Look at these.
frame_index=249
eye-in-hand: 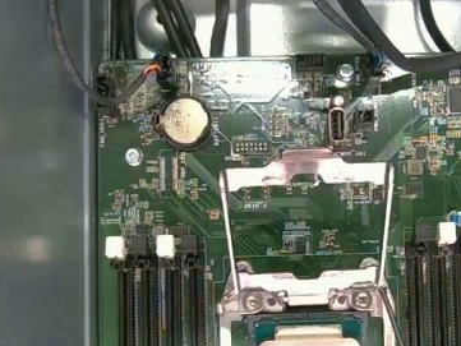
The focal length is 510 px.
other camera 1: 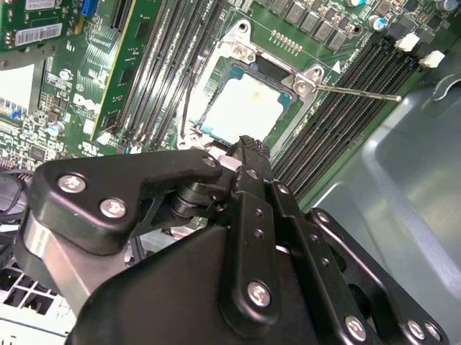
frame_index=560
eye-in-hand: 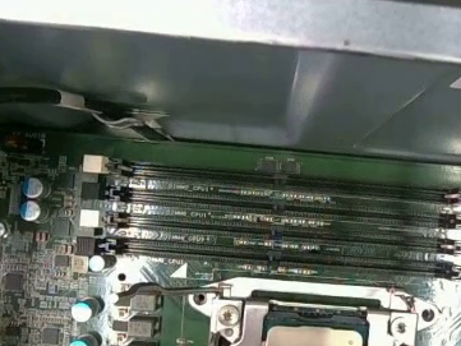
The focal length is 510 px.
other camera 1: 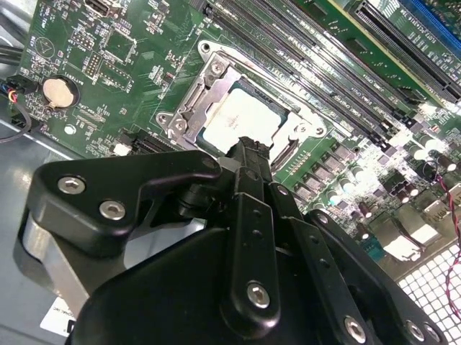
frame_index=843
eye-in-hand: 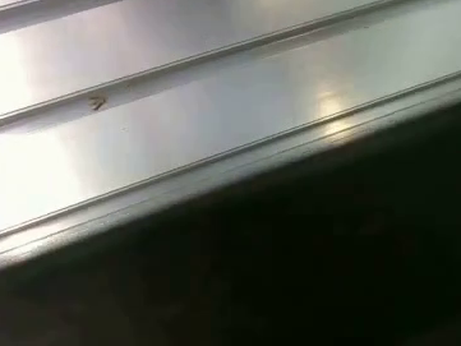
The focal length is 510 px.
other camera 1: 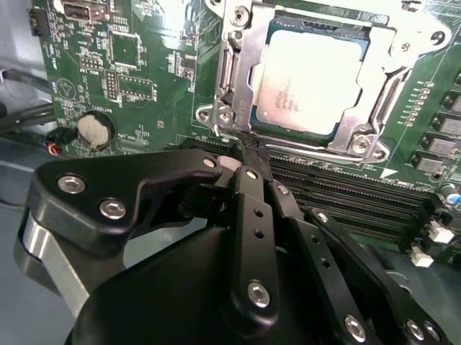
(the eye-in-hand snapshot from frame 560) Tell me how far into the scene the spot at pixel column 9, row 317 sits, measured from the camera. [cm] ~20.9 centimeters
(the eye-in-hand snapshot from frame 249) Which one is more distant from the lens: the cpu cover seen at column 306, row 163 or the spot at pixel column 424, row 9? the spot at pixel column 424, row 9
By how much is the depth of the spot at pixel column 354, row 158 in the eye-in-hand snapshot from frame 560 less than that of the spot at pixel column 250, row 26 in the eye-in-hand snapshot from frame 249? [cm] 5.1 centimeters
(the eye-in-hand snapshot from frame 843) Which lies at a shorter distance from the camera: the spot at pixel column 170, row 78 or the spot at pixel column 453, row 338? the spot at pixel column 453, row 338
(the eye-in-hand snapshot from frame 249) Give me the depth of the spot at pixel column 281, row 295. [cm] ~20.9 centimeters
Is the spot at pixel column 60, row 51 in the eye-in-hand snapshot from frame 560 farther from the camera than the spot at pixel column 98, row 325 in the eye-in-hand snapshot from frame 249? no
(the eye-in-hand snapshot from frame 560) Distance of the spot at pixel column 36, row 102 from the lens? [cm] ~16.2 centimeters
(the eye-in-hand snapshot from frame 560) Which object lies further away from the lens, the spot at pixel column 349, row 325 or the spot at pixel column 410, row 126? the spot at pixel column 349, row 325
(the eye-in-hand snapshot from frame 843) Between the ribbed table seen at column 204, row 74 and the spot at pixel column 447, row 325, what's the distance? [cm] ~12.3 centimeters
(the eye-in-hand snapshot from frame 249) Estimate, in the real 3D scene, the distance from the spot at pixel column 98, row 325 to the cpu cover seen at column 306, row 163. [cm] ~11.8 centimeters
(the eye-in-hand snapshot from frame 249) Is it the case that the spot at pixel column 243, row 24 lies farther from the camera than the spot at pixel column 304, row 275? yes
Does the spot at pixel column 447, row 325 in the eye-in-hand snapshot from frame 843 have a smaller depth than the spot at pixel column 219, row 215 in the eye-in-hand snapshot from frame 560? yes
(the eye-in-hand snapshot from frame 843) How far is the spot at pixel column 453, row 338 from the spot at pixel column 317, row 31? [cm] ~12.6 centimeters
